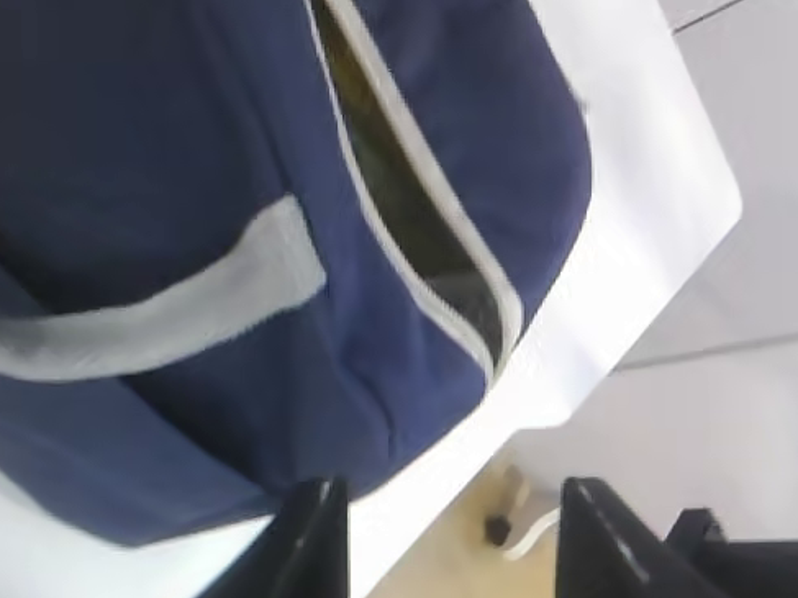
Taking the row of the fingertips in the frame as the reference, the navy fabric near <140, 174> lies above it.
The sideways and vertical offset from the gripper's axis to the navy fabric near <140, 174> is 69 millimetres to the left and 43 millimetres up.
